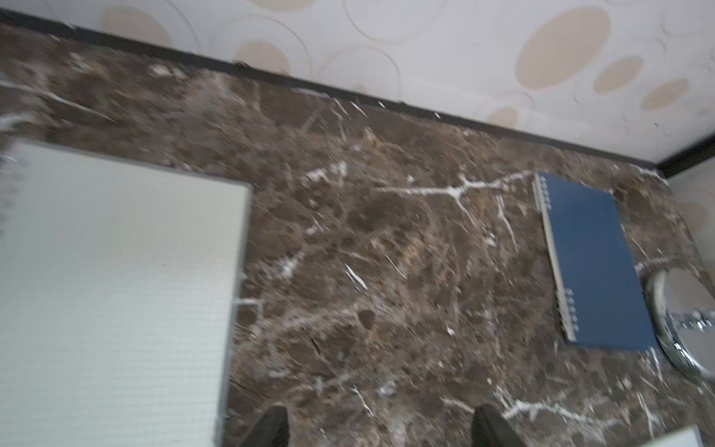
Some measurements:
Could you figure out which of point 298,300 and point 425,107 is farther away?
Point 425,107
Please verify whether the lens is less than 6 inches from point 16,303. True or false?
False
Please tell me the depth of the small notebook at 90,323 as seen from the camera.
Roughly 8 inches
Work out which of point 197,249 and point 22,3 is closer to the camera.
Point 197,249
